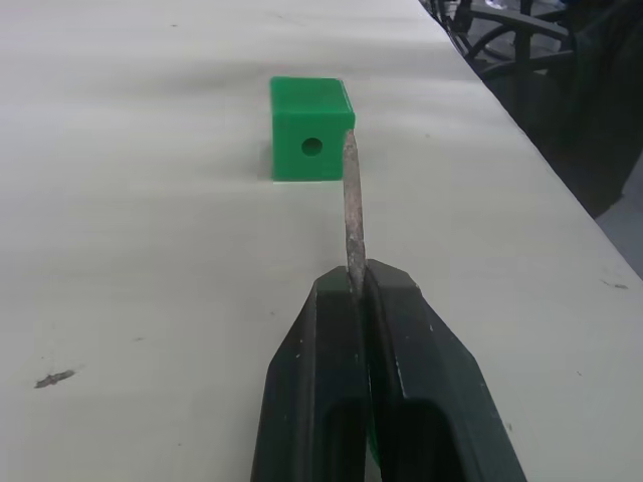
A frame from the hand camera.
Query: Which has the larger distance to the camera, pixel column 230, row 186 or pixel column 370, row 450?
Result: pixel column 230, row 186
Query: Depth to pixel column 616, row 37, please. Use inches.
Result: 30.5
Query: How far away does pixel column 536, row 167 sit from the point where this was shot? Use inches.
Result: 6.9
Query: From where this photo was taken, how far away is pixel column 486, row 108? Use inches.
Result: 8.5
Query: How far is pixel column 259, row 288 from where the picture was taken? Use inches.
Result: 4.4
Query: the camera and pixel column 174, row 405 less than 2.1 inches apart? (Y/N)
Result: N.
